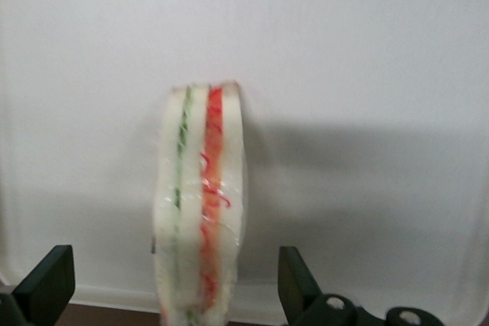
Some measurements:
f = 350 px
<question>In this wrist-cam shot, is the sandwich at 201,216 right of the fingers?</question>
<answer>Yes.</answer>
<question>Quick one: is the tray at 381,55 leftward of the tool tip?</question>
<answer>No.</answer>
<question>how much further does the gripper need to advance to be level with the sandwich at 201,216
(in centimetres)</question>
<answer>1.6</answer>
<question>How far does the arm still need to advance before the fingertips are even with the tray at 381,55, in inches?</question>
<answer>3.0</answer>
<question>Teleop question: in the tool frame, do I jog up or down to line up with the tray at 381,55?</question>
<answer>up</answer>
